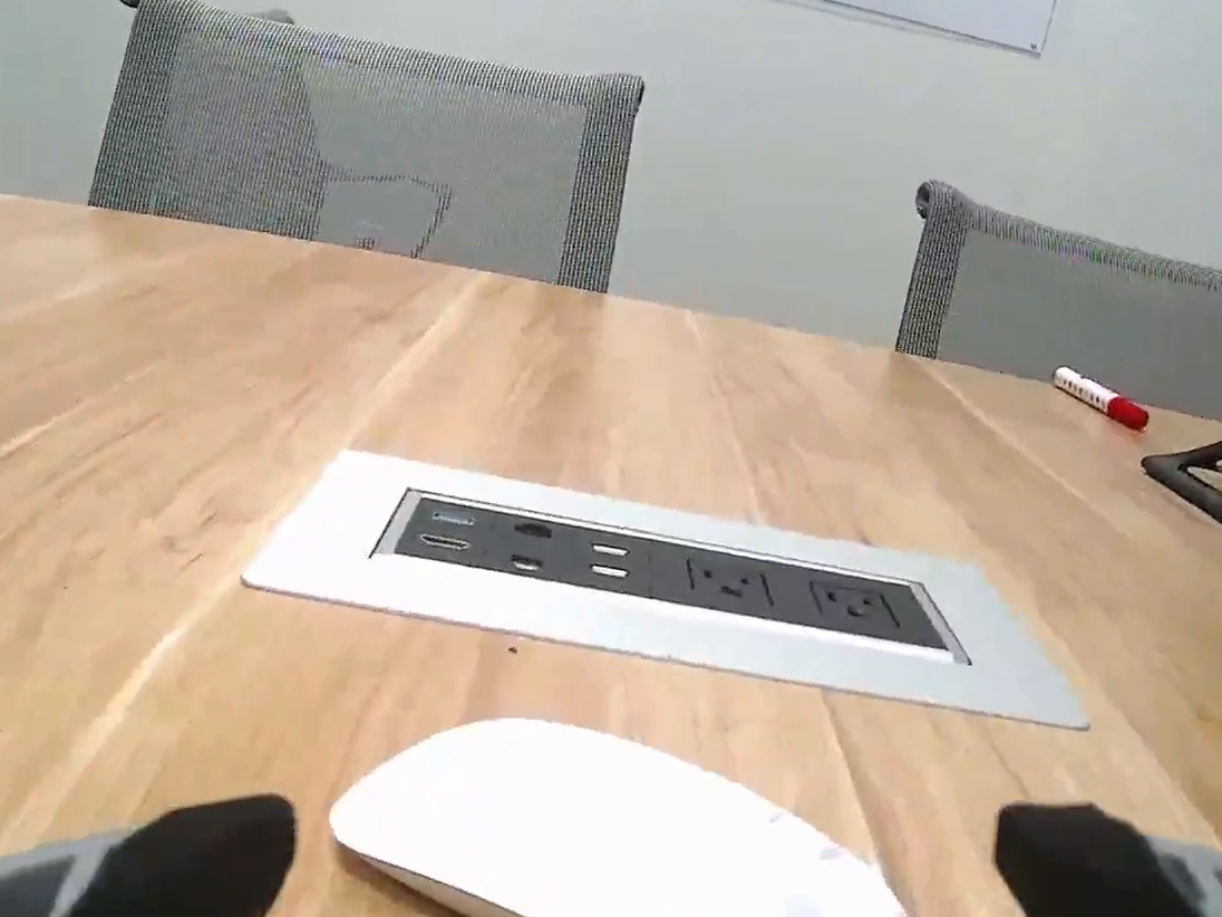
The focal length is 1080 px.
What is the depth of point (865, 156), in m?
2.52
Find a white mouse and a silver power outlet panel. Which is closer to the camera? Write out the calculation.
White mouse: at (628, 899), depth ~ 18.0 cm
Silver power outlet panel: at (666, 584), depth ~ 34.6 cm
Compare the depths: 18.0 < 34.6
Answer: white mouse
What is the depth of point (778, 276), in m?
2.62
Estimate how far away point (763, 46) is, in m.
2.44
